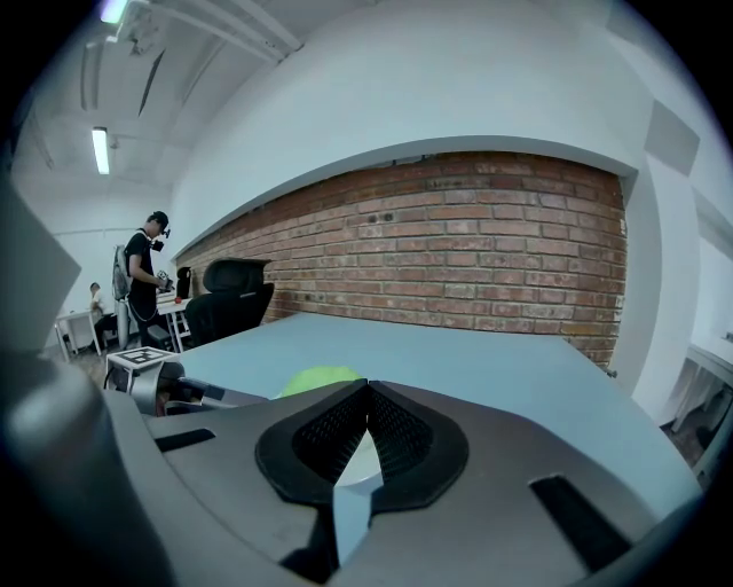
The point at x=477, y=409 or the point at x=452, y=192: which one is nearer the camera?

The point at x=477, y=409.

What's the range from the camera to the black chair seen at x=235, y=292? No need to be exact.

619mm.

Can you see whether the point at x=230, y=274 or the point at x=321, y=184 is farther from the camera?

The point at x=321, y=184.

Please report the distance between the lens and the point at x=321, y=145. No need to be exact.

569mm.

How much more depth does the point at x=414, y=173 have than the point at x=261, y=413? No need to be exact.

508mm.

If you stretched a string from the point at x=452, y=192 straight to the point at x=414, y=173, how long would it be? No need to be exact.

164mm.

